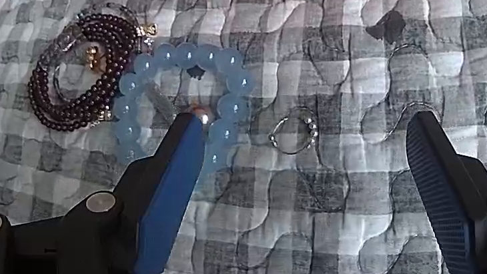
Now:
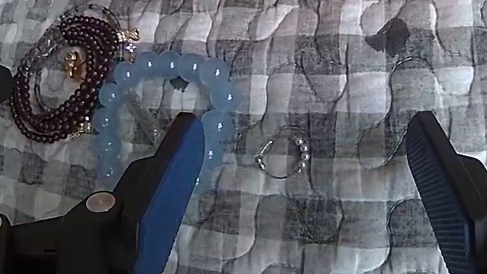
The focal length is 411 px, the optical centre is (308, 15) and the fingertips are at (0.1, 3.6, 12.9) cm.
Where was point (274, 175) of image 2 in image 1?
[285, 151]
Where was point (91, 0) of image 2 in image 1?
out of view
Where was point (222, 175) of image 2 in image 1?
[237, 153]
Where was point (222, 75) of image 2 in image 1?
[237, 63]
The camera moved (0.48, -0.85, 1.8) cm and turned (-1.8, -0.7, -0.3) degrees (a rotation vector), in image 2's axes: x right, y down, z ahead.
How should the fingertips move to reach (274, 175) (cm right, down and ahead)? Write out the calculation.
Same point in image 1: (285, 151)
Lens distortion: too large to triangulate
Depth by eye ≈ 13.8 cm
Right of the camera ≈ -1.2 cm
Down from the camera ≈ 5.7 cm
From the fingertips = (right, down, depth) - fingertips = (-1.2, 5.7, 13.8) - (0.1, 3.6, 12.9) = (-1.3, 2.1, 0.9) cm
Between the fingers? no
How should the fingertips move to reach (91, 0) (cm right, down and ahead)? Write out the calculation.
Same point in image 1: out of view, so can't triangulate
Depth by eye ≈ 20.2 cm
Right of the camera ≈ -11.9 cm
Down from the camera ≈ -0.8 cm
From the fingertips = (right, down, depth) - fingertips = (-11.9, -0.8, 20.2) - (0.1, 3.6, 12.9) = (-12.0, -4.4, 7.3) cm
Between the fingers? no
